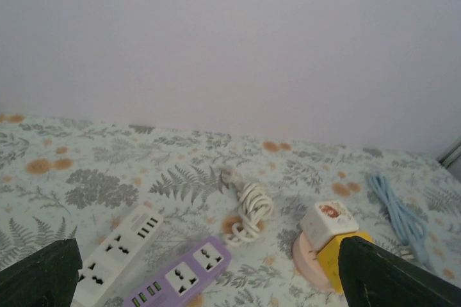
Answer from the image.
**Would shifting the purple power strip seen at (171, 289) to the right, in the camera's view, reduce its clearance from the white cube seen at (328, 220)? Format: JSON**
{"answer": "yes"}

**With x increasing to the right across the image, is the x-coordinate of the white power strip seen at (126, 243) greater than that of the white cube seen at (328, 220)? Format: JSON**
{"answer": "no"}

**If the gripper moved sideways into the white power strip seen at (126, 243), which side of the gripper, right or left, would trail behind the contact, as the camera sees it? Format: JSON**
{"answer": "right"}

